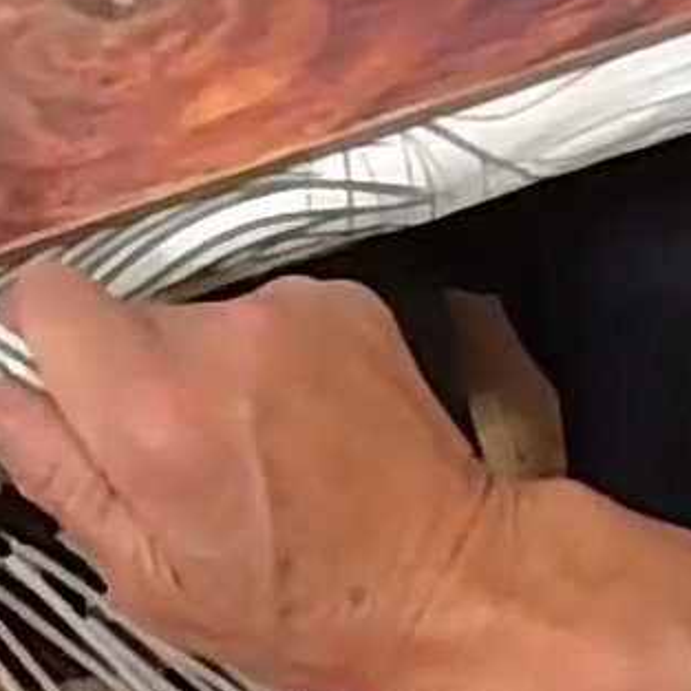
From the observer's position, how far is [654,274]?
0.589m

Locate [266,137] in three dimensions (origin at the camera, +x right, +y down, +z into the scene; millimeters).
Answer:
(-19, -49, 374)

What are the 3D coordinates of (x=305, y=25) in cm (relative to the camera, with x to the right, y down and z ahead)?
(-0.9, -7.6, 37.3)

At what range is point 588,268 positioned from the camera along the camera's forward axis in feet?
1.959

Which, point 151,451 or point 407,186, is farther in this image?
point 407,186

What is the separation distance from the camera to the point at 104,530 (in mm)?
333

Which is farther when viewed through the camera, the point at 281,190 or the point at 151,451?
the point at 281,190

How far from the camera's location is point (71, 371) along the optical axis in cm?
32.4

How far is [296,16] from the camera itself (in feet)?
1.226

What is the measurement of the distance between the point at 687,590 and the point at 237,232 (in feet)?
0.453

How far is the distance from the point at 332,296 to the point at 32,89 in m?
0.093

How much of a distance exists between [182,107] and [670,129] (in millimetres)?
121

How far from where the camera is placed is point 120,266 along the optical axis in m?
0.387

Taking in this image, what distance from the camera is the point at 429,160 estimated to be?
0.385 meters

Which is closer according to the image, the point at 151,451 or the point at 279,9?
the point at 151,451

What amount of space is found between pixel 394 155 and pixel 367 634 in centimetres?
12.1

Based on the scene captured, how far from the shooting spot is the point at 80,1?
0.380 metres

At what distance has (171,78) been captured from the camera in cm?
37.6

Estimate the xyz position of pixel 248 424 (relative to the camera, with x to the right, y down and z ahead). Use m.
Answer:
(-0.019, 0.016, 0.316)

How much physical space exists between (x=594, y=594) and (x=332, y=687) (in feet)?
0.190
